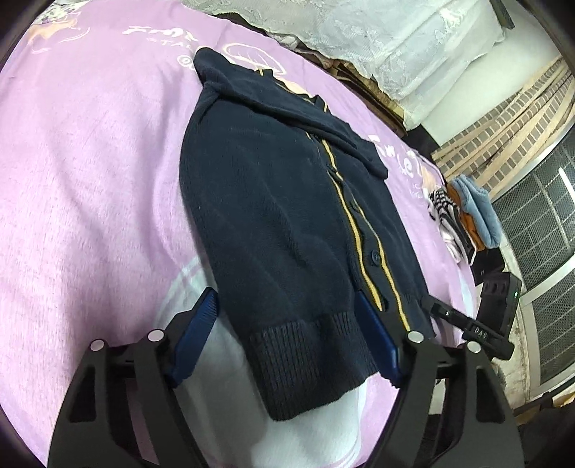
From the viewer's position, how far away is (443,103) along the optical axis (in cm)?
77.0

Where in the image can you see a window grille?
[546, 223]

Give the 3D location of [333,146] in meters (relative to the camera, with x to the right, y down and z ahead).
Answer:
(0.066, -0.124, 0.284)

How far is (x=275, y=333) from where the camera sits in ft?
0.349

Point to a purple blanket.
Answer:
(90,180)

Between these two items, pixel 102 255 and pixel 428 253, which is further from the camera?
pixel 428 253

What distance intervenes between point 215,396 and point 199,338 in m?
0.033

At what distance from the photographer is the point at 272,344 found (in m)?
0.103

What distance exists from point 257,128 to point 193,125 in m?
0.070

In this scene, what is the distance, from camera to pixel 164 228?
4.19 inches

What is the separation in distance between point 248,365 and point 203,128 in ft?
0.573

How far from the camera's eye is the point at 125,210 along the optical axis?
0.298 ft

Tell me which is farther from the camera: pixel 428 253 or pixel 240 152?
pixel 428 253

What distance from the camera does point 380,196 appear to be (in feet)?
0.990

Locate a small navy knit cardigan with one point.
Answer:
(280,216)

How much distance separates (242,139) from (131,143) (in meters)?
0.099

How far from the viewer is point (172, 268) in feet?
0.330

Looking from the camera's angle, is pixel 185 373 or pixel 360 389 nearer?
pixel 185 373

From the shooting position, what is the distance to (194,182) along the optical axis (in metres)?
0.129

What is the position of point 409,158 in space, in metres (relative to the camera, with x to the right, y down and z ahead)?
(0.403, -0.253, 0.613)
